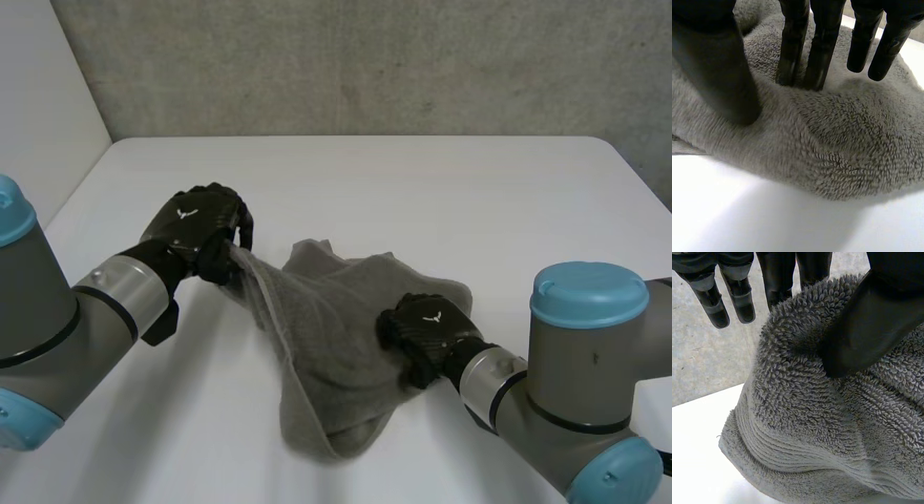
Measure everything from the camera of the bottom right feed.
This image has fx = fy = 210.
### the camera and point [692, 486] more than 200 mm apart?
yep

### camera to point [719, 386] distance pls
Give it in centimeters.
The depth is 66.3 cm.

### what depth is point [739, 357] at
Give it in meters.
About 0.674 m from the camera.

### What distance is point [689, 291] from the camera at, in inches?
It's about 22.8 in away.

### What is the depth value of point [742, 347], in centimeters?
Close to 67.3 cm.

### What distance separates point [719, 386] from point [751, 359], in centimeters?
My estimate is 13.2 cm.

